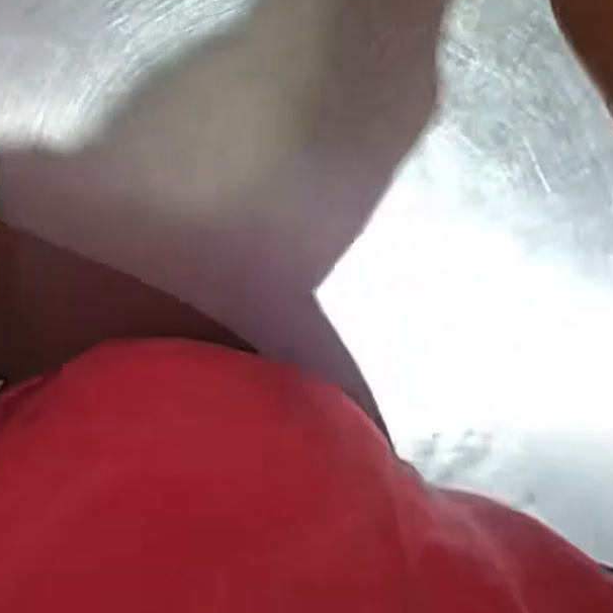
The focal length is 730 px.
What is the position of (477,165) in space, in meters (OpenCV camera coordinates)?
(0.106, -0.093, 0.485)

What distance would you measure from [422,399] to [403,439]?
1.18 inches

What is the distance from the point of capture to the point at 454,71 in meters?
0.460

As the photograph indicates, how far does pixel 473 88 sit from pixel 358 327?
0.168m

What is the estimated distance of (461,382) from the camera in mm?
528

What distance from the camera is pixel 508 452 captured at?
54.7cm

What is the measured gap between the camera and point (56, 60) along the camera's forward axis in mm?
394

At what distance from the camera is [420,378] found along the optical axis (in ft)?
1.710

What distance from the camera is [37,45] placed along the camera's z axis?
15.25 inches

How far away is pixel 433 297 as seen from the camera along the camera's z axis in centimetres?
50.8

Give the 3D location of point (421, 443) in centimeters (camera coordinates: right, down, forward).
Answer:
(6.9, 8.4, 53.5)

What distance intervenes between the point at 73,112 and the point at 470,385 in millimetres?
314

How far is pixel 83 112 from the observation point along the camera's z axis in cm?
40.8

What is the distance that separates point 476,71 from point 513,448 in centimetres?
25.0

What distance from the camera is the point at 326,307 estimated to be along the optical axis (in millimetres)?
495

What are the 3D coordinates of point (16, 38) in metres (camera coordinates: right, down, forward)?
(-0.168, -0.155, 0.382)
